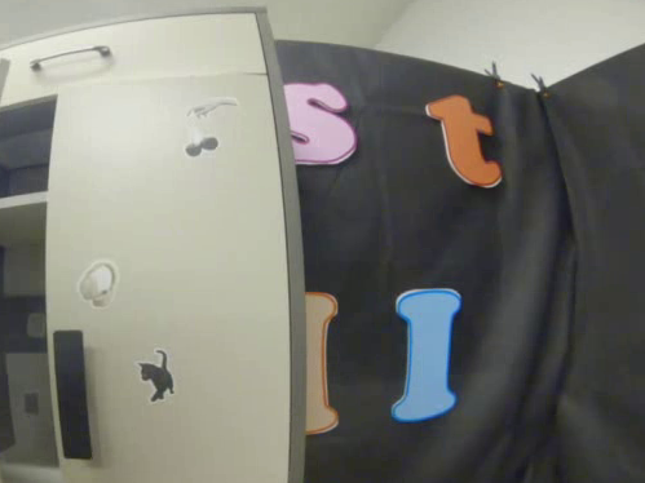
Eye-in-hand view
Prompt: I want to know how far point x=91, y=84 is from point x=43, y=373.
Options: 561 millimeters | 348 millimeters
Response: 561 millimeters

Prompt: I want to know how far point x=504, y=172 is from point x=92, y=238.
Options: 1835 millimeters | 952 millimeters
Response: 952 millimeters

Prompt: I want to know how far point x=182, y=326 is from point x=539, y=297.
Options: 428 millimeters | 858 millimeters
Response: 858 millimeters

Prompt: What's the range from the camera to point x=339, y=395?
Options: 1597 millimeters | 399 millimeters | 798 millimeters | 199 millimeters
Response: 798 millimeters

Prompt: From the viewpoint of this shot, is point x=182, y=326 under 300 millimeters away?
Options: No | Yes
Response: No

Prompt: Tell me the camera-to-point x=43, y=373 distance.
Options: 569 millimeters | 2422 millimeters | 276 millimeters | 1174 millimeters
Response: 569 millimeters

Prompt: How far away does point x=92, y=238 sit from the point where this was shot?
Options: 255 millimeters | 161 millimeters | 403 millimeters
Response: 403 millimeters

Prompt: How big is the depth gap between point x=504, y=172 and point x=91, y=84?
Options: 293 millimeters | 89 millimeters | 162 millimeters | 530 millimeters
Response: 530 millimeters

